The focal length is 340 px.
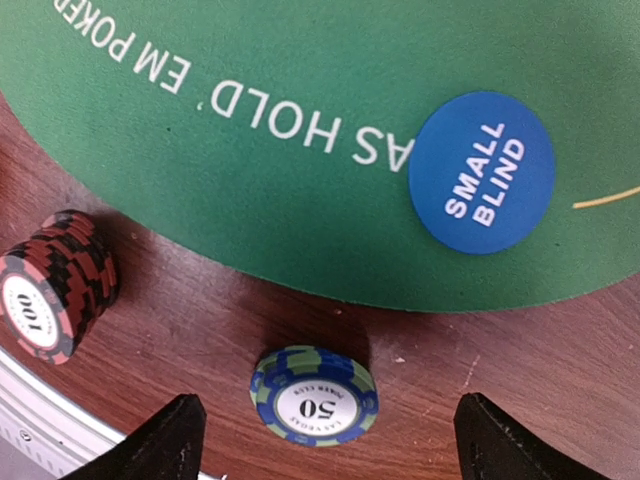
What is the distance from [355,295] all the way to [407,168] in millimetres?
42

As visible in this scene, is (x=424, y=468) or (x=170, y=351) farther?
(x=424, y=468)

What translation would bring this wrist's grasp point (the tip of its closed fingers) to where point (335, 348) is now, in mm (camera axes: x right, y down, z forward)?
(2, -16, 23)

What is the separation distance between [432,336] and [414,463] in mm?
79

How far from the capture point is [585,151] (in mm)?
89

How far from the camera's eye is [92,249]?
0.319 feet

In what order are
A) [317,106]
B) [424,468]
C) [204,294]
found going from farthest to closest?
[424,468], [204,294], [317,106]

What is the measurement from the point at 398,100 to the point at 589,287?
0.10 metres

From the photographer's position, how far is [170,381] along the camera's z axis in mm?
123

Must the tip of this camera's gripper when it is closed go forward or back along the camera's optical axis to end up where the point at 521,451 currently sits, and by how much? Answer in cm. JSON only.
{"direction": "back", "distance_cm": 3.5}

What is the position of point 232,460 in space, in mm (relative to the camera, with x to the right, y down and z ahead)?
(-46, 110, 139)

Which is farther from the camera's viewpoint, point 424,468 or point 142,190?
point 424,468

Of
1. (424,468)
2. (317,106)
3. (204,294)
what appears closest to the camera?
(317,106)

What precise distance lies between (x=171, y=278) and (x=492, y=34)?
130mm

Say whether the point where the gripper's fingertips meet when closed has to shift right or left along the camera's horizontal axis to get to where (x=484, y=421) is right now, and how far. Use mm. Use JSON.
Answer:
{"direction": "right", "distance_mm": 40}

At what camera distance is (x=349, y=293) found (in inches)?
4.15

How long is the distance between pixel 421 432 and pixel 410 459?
22 mm

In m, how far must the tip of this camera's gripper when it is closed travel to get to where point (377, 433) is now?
0.05

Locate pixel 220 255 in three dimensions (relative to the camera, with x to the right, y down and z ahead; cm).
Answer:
(-3.3, 0.6, 10.3)

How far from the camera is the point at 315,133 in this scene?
0.299 feet

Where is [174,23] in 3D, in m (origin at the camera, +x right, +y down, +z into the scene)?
(-0.045, -0.064, 0.081)

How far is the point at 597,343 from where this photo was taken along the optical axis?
0.378 ft

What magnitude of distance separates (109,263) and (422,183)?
106mm

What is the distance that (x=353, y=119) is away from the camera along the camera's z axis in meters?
0.09

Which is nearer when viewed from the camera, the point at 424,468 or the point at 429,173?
the point at 429,173

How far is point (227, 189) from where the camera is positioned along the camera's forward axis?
9.6 cm

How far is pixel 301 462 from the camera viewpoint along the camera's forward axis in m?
0.14
